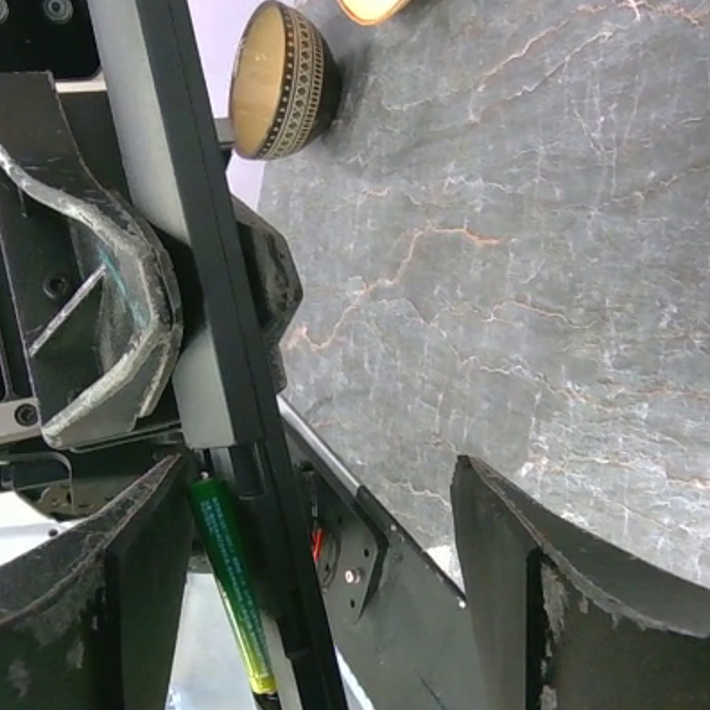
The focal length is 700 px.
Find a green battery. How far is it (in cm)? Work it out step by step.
Pixel: (217, 519)
Edge pixels: (206, 477), (262, 692)
Apparent size = sqrt((262 - 206)^2 + (692 - 477)^2) = 222 px
Actual size: about 4.2 cm
Depth = focal length * actual size / apparent size = 700 * 4.2 / 222 = 13.2 cm
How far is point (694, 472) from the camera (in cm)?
26.4
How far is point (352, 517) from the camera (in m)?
0.469
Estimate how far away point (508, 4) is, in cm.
36.4
